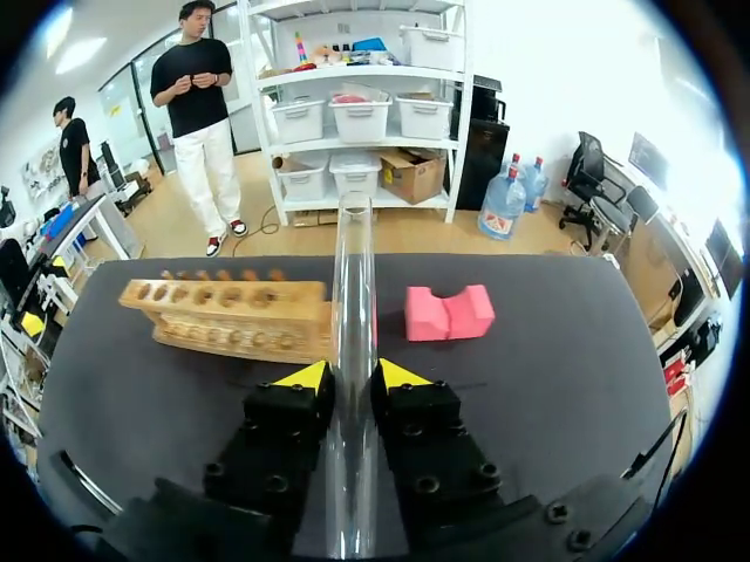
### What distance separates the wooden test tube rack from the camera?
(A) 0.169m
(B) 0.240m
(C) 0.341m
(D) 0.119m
(A) 0.169m

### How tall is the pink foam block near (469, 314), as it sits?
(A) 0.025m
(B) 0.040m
(B) 0.040m

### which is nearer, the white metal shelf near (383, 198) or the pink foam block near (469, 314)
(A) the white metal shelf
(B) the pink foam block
(B) the pink foam block

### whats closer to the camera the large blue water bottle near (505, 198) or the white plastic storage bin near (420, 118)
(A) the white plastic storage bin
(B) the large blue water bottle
(A) the white plastic storage bin

